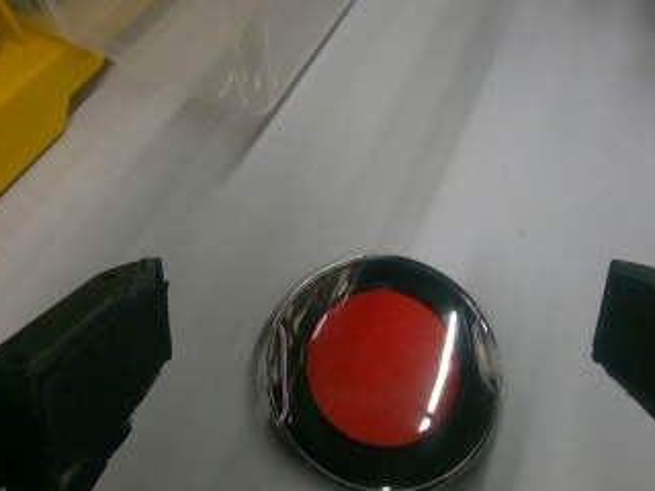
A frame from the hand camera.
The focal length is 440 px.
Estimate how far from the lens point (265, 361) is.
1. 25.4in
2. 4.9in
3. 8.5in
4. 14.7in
2
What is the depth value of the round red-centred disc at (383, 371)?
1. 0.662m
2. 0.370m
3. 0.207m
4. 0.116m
4
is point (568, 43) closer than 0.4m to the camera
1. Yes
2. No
1
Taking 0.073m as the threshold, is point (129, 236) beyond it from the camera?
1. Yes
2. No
1
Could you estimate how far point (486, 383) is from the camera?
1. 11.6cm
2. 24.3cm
1
